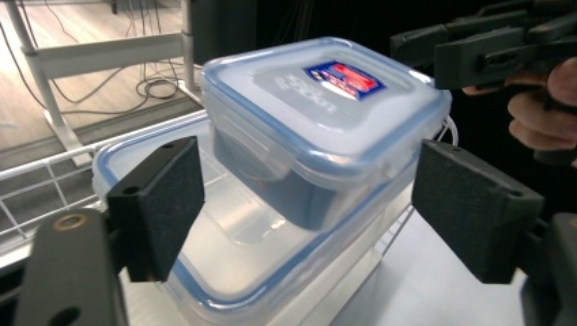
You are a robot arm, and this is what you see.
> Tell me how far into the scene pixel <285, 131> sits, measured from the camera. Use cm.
11.2cm.
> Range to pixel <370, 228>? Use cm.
23.4cm.
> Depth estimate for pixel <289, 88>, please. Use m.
0.140m.
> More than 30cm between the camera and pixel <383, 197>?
No.
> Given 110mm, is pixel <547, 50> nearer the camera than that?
No.
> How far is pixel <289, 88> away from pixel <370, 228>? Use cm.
14.4cm.
